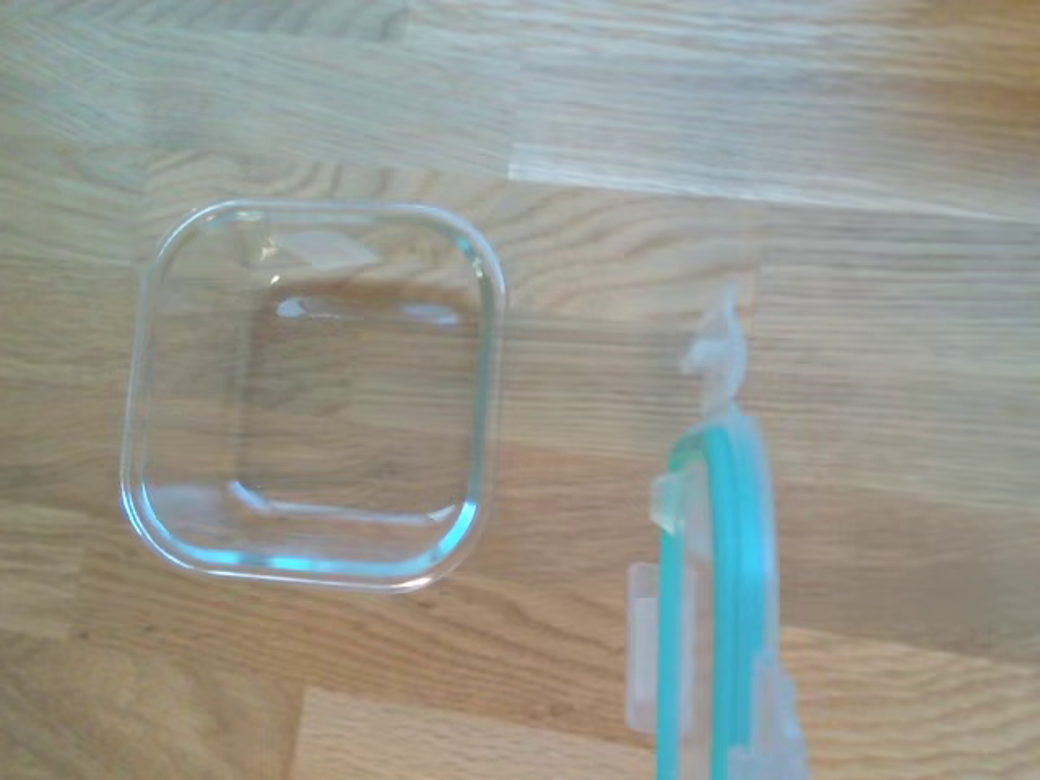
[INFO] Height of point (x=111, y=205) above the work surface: 0mm.
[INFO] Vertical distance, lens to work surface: 366mm.
